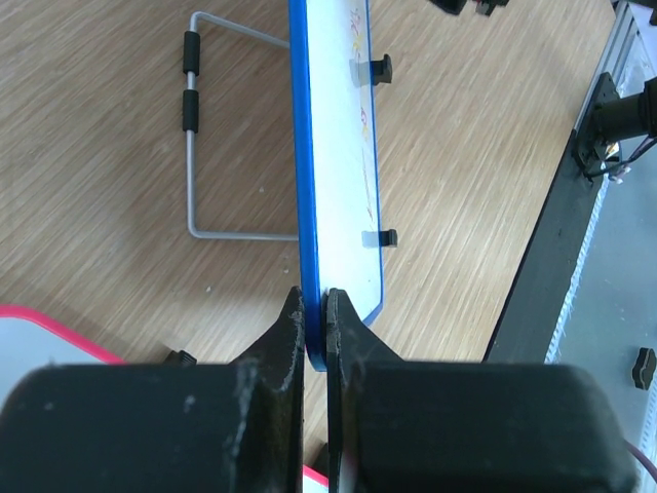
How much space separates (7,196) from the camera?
0.697ft

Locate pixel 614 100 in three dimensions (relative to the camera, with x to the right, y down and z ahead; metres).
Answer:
(0.478, -0.249, 0.669)

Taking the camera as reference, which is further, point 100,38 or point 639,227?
point 639,227

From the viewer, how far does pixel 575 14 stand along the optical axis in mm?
627

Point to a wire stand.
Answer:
(190, 155)

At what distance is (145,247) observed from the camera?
251 mm

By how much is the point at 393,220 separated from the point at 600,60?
577mm

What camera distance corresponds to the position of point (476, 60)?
46.5cm

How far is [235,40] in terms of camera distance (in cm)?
29.2

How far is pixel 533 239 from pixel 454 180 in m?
0.168

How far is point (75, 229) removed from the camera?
0.230 m

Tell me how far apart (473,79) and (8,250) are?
462mm

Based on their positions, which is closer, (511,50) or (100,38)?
(100,38)

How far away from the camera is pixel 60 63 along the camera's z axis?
9.01 inches

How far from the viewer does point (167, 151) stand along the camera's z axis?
26.1 centimetres

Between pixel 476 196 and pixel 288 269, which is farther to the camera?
pixel 476 196

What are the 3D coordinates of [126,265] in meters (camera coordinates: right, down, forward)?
(-0.124, 0.010, 0.244)

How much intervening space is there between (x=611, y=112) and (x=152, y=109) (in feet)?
2.126
